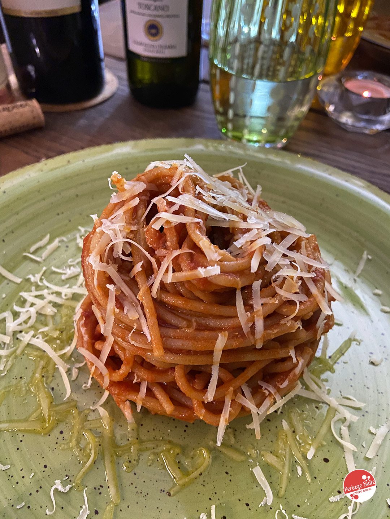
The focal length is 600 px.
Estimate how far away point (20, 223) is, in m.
0.275
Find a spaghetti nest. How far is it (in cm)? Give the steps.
Pixel: (199, 295)
Edge pixels: (137, 177), (261, 416)
Size in the image = √((261 - 137)² + (416 - 177)²) = 269 px
Real size ≈ 9.7 cm
Depth = focal length · real size / size in the image = 600 · 9.7 / 269 = 21.6 cm
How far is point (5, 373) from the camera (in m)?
0.229
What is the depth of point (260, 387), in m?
0.229
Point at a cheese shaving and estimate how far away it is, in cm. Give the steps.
Pixel: (216, 365)
Edge pixels: (208, 401), (223, 331)
Size in the image = √((223 - 208)² + (401 - 331)²) = 72 px
Real size ≈ 2.5 cm
Depth = focal length · real size / size in the image = 600 · 2.5 / 72 = 20.8 cm
